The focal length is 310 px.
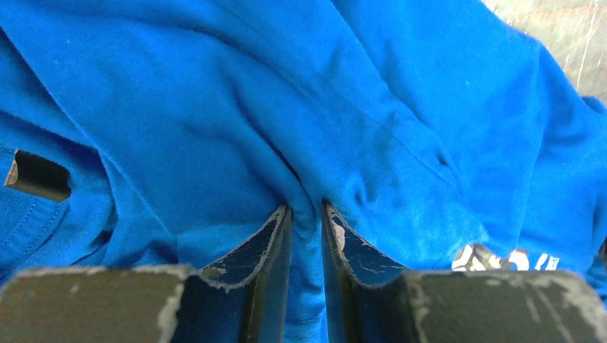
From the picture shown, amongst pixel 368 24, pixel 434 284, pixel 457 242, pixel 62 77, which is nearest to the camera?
pixel 434 284

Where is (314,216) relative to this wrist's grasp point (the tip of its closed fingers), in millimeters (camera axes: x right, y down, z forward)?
(5, 3, 2)

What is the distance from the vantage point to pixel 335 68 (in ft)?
0.42

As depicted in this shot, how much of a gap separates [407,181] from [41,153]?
0.16m

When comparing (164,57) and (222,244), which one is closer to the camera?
(164,57)

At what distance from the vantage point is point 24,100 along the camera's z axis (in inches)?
4.32

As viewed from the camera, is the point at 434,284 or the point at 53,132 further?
the point at 53,132

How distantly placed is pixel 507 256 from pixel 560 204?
0.05 m

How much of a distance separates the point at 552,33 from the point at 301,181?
15.0cm

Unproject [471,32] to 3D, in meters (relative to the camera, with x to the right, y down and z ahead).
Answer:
(0.074, -0.064, 0.139)

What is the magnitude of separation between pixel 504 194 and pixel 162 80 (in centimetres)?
18.6

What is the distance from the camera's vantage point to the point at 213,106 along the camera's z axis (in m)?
0.12

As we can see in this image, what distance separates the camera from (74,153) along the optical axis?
12.3cm

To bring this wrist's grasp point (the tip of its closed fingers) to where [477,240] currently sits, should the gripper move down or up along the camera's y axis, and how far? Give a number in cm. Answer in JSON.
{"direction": "down", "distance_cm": 2.3}

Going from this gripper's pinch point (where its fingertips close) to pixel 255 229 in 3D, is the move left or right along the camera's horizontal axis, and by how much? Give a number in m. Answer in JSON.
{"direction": "left", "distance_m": 0.023}

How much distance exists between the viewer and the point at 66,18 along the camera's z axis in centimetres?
10.4

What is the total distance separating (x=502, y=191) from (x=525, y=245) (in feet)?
0.19

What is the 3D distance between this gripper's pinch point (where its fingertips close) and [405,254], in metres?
0.07

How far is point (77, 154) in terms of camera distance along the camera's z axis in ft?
0.41

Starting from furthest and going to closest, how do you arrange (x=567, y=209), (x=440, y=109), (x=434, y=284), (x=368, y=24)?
(x=567, y=209)
(x=440, y=109)
(x=368, y=24)
(x=434, y=284)

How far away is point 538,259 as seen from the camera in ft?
0.70

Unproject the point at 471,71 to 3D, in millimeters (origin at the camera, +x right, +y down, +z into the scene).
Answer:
(79, -49, 148)

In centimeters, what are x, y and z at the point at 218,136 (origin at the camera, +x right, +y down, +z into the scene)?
(-3.8, -1.5, 13.0)

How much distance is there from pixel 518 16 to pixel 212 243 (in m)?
0.18

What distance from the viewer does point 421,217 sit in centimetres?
16.4

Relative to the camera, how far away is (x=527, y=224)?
0.655ft
